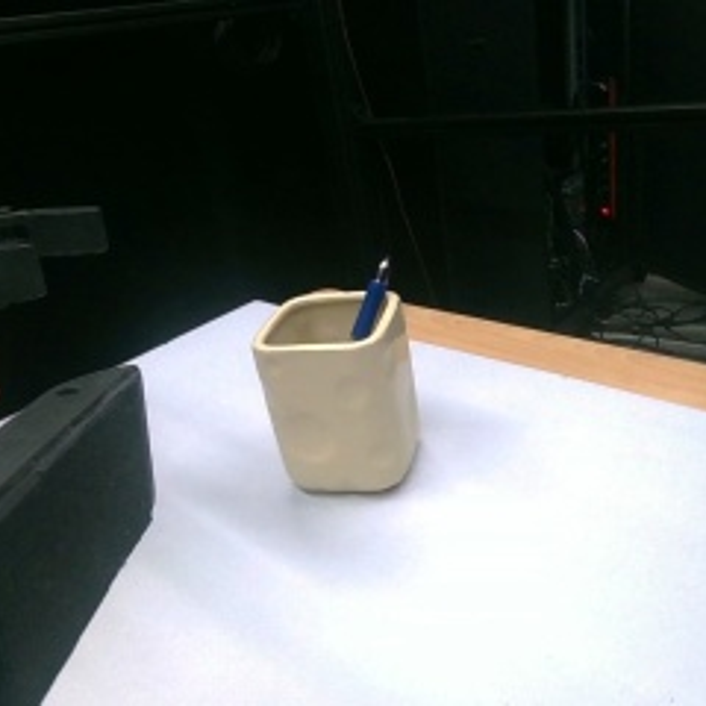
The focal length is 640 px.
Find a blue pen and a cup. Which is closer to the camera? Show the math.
Blue pen: pixel (375, 292), depth ≈ 41.1 cm
Cup: pixel (336, 380), depth ≈ 36.2 cm
Compare the depths: 36.2 < 41.1
Closer to the camera: cup
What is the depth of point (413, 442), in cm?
41.3
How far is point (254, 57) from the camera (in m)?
1.411
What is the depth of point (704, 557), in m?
0.318
